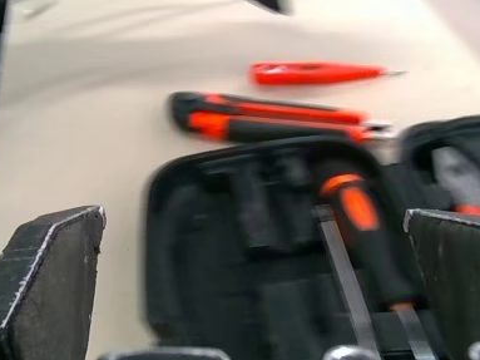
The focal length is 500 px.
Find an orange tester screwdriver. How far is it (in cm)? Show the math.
Position in the image: (267, 73)
Edge pixels: (250, 74), (402, 74)
Size in the image = 402 − 250 = 152 px
Physical size ≈ 12.4 cm
Depth = focal length × physical size / size in the image = 500 × 12.4 / 152 = 40.8 cm
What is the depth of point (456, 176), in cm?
28.9
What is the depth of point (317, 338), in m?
0.226
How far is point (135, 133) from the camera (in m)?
0.351
